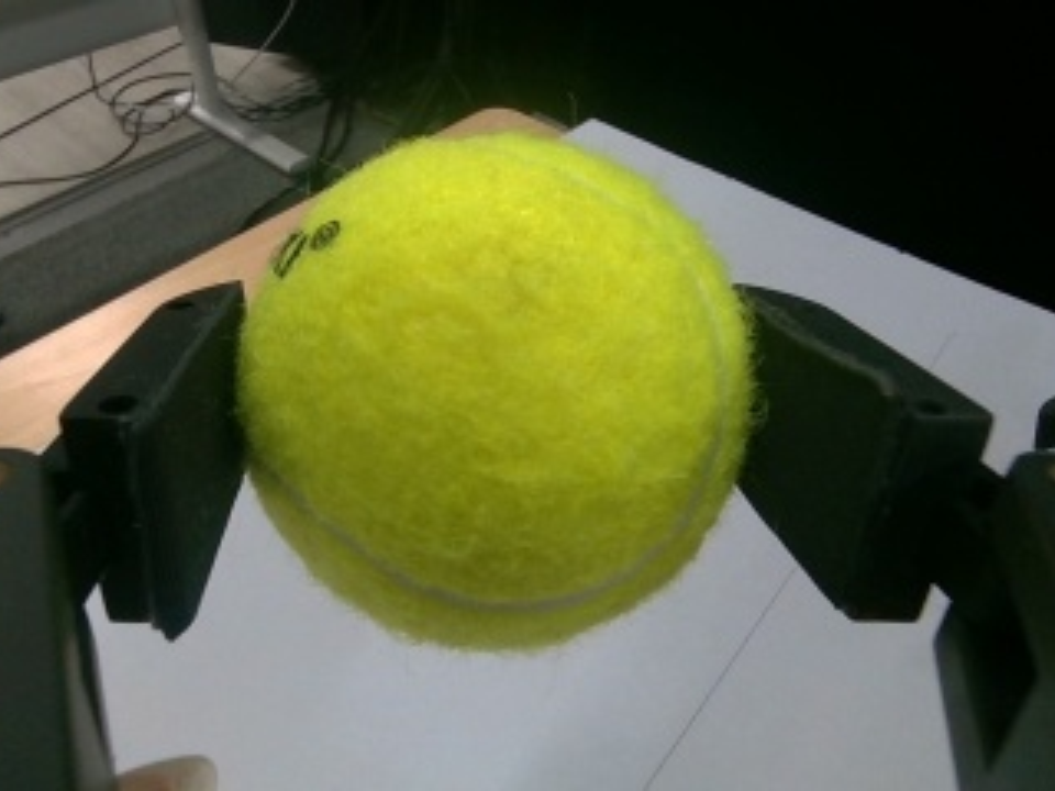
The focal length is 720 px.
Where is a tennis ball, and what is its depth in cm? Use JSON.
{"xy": [499, 387], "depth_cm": 8.2}
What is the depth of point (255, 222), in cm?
163.6
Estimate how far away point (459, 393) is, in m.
0.083
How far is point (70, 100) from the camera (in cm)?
204.1
